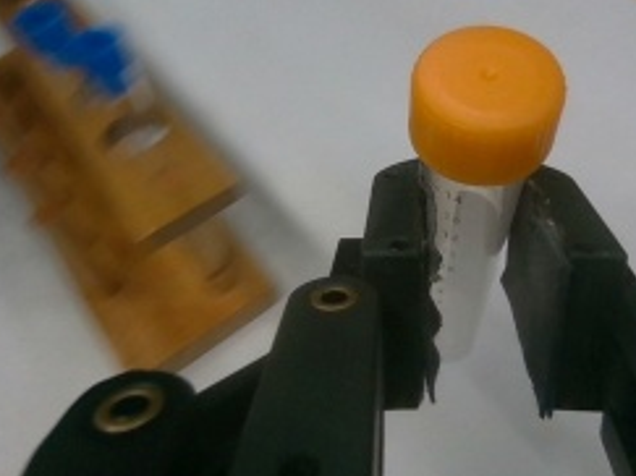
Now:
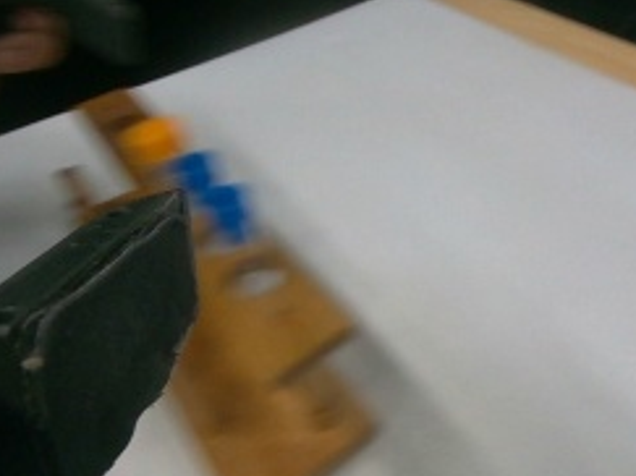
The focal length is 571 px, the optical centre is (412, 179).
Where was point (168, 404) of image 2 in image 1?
[63, 267]
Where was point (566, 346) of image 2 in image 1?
hidden
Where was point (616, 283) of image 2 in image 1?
hidden
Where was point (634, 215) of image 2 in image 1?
hidden
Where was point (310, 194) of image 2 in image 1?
[225, 61]
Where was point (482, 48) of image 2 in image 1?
out of view
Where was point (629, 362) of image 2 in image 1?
hidden
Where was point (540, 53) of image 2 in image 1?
out of view
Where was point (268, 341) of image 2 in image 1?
[144, 198]
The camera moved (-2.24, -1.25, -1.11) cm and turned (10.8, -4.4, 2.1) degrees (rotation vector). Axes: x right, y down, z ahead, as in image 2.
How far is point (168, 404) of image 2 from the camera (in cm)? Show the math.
In image 1: (63, 267)
Lens distortion: small
With the camera's turn undone = (63, 267) rotated by (-10.8, 4.4, -2.1) degrees = (111, 388)
Shift in x = 111 - 168 = -57 px
Pixels from centre = 111 - 412 = -301 px
Depth = (focal length × move right - pixels from centre × move ahead) / shift = (571 × (-2.24) - (-301) × (-1.11)) / (-57) = (-1279.04 - 334.11) / (-57) = -1613.15 / (-57) = 28.3 cm
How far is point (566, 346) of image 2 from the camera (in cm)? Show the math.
In image 1: hidden, so can't triangulate
Estimated depth ≈ 28.8 cm
